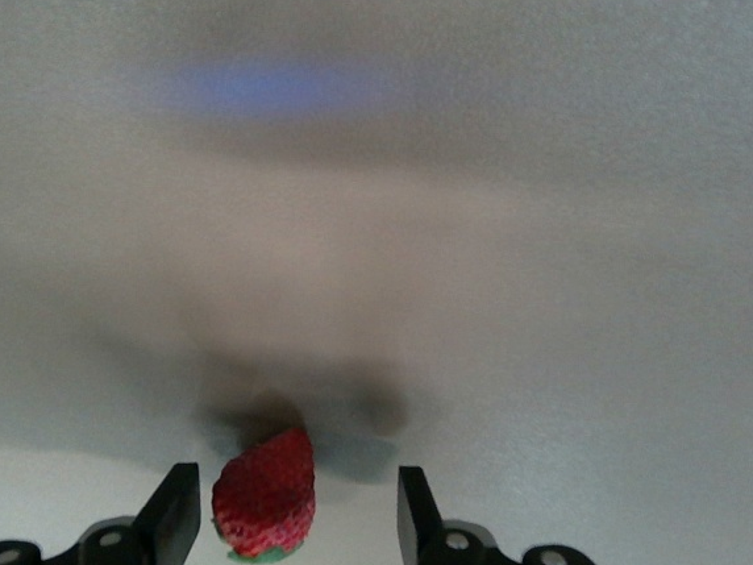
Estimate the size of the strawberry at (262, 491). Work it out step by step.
Actual size: about 3.1 cm
Edges: (260, 445), (267, 556)
Apparent size = sqrt((267 - 260)^2 + (556 - 445)^2) = 111 px
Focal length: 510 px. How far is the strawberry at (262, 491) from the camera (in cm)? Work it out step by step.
Depth = focal length * actual size / apparent size = 510 * 3.1 / 111 = 14.2 cm
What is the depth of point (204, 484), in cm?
17.4
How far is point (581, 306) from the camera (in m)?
0.126
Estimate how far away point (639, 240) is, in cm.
11.6
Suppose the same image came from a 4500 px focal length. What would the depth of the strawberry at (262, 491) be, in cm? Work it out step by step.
Depth = focal length * actual size / apparent size = 4500 * 3.1 / 111 = 125.7 cm
